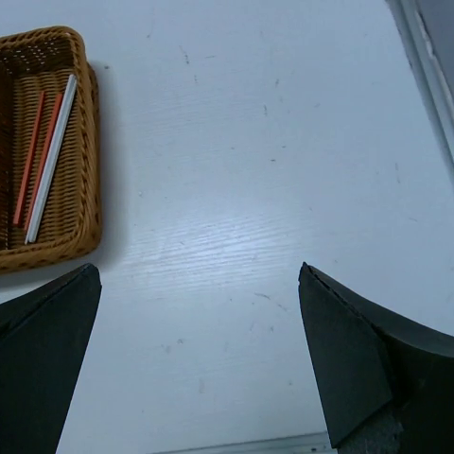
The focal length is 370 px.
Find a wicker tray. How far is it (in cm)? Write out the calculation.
Position in the image: (4, 71)
Endpoints: (0, 38), (6, 272)
Apparent size = √((6 − 0)² + (272 − 38)²) = 234 px
Physical size ≈ 29.4 cm
Depth = focal length × physical size / apparent size = 370 × 29.4 / 234 = 46.5 cm
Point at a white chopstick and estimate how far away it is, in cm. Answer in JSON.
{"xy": [69, 94], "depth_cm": 48.3}
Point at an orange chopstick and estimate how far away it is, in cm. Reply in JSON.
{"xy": [42, 95], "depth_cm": 49.5}
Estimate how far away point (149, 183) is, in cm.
45.4
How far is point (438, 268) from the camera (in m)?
0.390
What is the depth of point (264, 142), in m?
0.450
